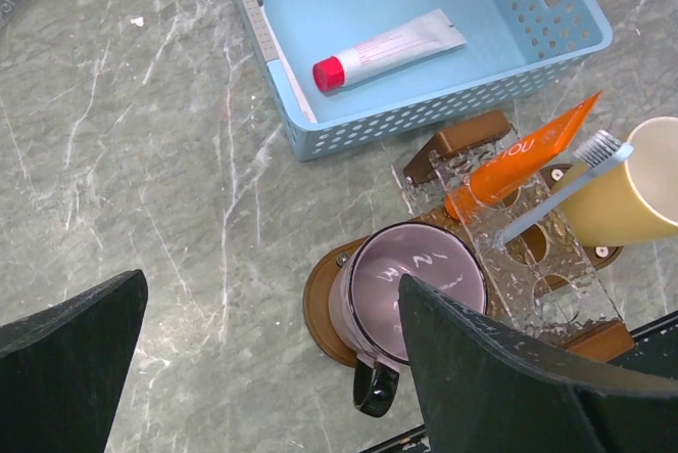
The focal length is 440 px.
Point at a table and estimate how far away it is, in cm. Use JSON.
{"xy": [61, 167], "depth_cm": 38.1}
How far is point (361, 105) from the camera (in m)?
0.42
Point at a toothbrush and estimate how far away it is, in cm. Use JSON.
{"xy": [562, 192], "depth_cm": 24.7}
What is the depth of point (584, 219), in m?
0.34
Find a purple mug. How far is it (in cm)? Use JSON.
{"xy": [378, 279], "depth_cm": 34.5}
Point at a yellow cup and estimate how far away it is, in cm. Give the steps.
Position in the image: (664, 167)
Edges: (629, 134), (653, 241)
Size in pixels = sqrt((653 - 629)^2 + (241 - 134)^2) = 110 px
Actual size: about 7.7 cm
Depth = focal length * actual size / size in pixels = 440 * 7.7 / 110 = 30.8 cm
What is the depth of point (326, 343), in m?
0.34
